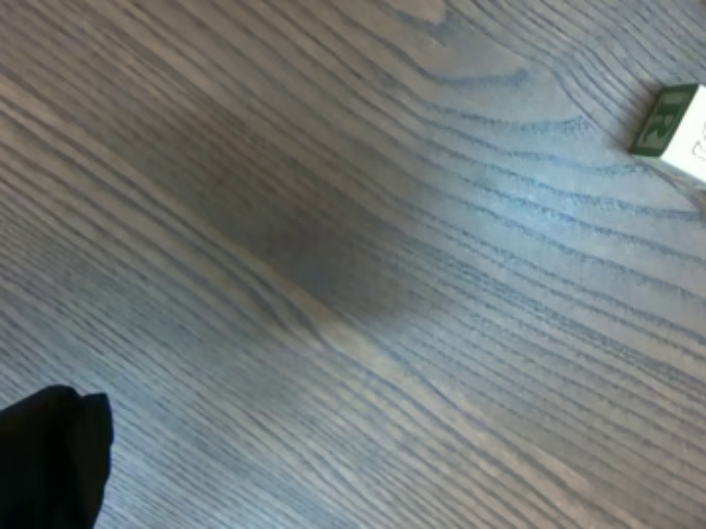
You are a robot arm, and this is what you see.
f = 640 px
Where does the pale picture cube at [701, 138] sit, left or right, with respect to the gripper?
That's right.
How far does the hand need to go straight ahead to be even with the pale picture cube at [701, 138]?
5.6 in ahead.
